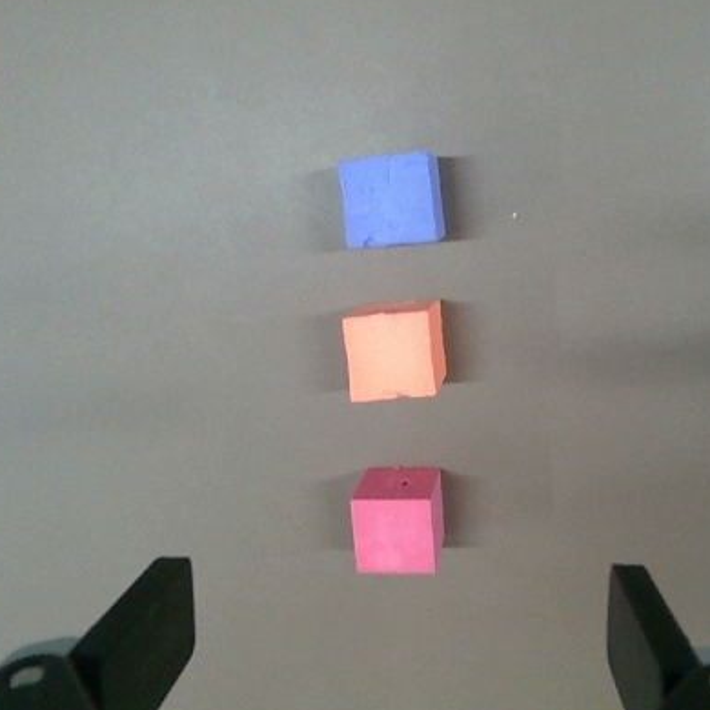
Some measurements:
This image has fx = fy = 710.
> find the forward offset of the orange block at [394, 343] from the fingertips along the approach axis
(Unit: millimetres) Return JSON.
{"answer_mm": 328}
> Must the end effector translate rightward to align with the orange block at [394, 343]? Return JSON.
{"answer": false}
